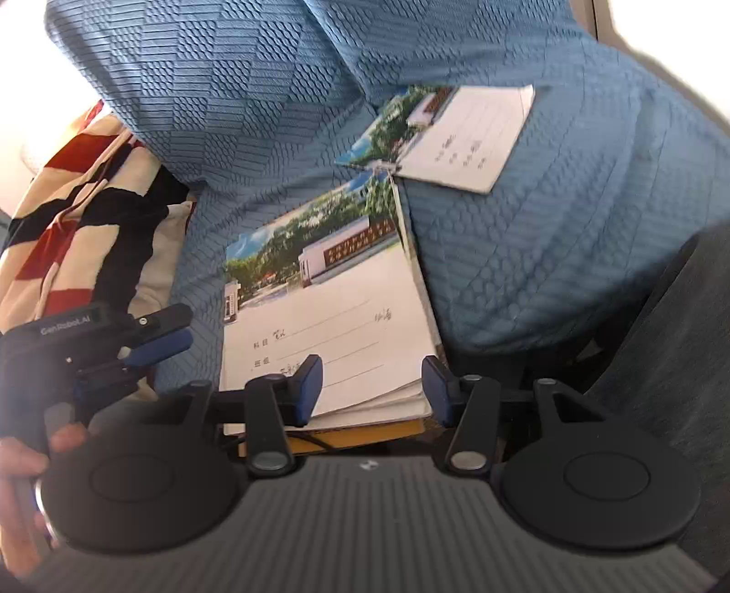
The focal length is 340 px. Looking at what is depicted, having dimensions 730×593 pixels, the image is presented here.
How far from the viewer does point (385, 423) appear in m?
0.180

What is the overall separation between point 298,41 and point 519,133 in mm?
297

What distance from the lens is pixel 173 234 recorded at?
1.538ft

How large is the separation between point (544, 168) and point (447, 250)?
0.118 m

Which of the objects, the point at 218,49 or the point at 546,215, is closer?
the point at 546,215

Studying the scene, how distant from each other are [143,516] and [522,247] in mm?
257

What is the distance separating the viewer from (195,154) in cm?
46.8

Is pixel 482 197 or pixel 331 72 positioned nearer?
pixel 482 197

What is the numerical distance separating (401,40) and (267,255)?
0.313 m

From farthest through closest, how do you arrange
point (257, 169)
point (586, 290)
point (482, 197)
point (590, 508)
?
1. point (257, 169)
2. point (482, 197)
3. point (586, 290)
4. point (590, 508)

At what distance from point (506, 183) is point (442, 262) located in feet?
0.305

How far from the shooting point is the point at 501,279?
23.1 centimetres

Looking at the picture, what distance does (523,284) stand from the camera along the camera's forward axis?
8.74 inches

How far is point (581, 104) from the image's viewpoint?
0.892ft

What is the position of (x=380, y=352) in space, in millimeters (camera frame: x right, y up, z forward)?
(5, -37, 198)

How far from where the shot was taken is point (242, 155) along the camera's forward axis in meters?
0.468

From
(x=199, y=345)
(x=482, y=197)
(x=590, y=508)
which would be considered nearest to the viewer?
(x=590, y=508)

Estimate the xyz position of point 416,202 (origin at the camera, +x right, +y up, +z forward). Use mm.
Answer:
(41, 79, 302)

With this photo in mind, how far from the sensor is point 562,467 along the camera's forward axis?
0.051m

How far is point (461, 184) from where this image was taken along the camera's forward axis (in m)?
0.286

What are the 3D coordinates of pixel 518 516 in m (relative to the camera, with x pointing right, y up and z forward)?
(0.024, -0.038, 0.043)

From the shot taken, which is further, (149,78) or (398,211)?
(149,78)

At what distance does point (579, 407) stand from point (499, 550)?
0.051 meters
